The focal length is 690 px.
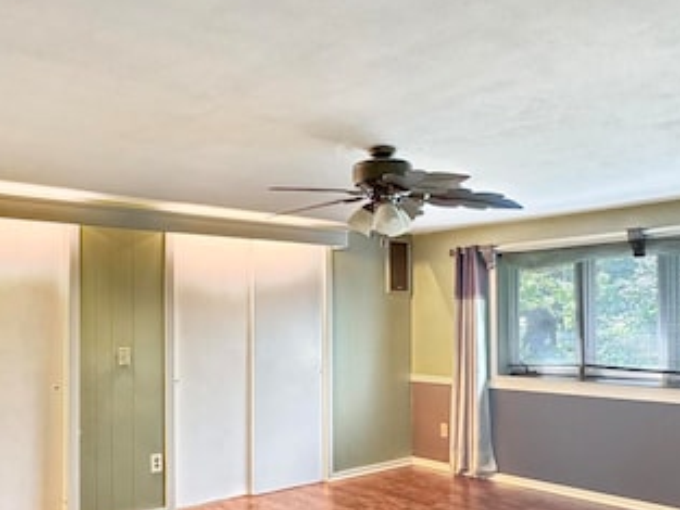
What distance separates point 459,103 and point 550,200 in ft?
7.76

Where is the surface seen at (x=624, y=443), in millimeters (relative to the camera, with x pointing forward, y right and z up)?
(5027, 2100, -1409)

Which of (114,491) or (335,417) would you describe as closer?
(114,491)

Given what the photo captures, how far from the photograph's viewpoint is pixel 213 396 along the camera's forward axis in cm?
525

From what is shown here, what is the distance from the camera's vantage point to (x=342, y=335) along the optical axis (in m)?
6.12

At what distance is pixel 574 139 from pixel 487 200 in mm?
467

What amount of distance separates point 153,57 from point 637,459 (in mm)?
4382

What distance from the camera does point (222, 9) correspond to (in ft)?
6.47

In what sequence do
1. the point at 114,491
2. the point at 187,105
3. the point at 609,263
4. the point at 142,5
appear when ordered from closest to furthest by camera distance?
the point at 142,5
the point at 187,105
the point at 114,491
the point at 609,263

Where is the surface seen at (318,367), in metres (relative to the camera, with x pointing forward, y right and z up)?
(5.90, -0.19, -1.00)

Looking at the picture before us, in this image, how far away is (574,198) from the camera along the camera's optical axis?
487 centimetres

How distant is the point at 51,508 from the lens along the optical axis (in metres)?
4.35

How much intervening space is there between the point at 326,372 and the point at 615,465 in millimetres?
2414

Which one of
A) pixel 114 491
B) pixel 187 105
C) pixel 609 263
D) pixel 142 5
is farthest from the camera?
pixel 609 263

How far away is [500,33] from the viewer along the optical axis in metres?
2.18

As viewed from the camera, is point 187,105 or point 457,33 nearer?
point 457,33

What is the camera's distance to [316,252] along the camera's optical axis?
597 centimetres

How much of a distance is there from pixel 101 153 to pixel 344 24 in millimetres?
1790

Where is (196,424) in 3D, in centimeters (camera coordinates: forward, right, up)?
(511, -110, -131)

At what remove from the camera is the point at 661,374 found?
16.5ft

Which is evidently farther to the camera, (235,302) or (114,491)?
(235,302)

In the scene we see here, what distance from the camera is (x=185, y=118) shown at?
289 centimetres

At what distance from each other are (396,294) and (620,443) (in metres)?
2.40
